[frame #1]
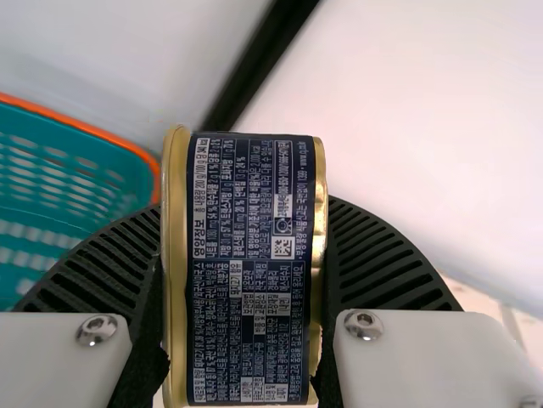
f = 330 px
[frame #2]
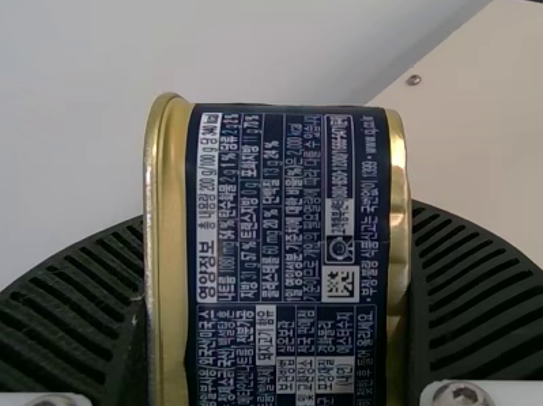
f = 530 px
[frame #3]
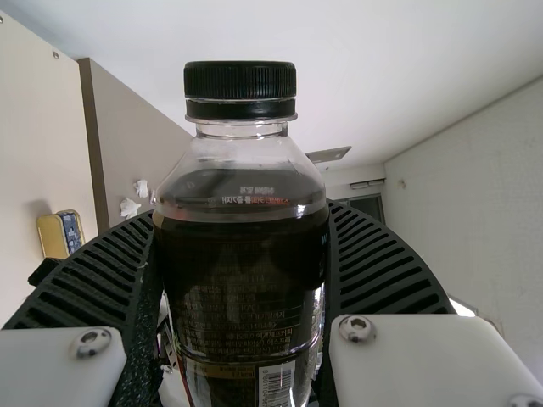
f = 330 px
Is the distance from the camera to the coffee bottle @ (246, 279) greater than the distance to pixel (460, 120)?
no

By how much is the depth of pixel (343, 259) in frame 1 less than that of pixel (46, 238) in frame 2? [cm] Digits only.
34.0

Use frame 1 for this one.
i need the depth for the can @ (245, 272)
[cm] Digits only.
9.6

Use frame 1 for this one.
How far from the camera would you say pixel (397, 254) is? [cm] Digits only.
9.6

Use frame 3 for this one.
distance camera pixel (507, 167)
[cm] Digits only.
166.9

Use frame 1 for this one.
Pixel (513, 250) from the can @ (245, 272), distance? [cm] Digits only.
73.3

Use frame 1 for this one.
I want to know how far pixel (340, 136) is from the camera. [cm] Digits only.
47.1

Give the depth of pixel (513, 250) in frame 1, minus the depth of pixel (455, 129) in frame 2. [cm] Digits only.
19.7

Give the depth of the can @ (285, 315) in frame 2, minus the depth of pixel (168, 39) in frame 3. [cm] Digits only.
-65.0

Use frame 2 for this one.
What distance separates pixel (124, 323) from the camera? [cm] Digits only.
9.4

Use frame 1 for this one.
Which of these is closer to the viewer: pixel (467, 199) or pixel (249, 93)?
pixel (249, 93)

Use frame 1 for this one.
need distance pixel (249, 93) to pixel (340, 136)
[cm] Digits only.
14.5

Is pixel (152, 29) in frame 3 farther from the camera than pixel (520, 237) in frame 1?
yes

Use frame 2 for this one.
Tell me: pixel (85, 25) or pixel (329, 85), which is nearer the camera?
pixel (85, 25)

